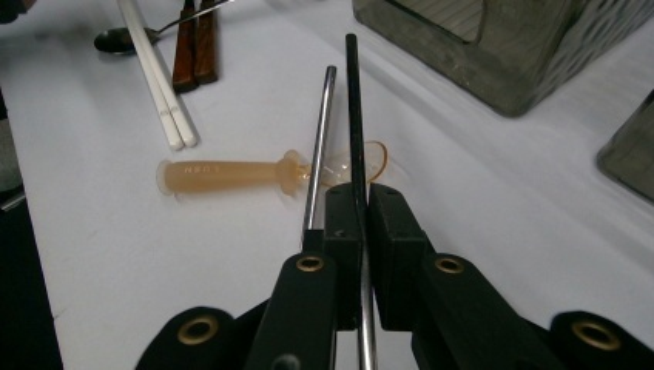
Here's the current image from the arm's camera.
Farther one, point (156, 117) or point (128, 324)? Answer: point (156, 117)
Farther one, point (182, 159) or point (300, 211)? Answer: point (182, 159)
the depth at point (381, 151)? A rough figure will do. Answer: 8 inches
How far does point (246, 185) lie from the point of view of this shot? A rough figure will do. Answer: 8 inches
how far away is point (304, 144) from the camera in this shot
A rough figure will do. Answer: 8 inches
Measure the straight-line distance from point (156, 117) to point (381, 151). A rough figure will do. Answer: 6 inches
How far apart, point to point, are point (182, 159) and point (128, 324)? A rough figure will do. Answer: 4 inches
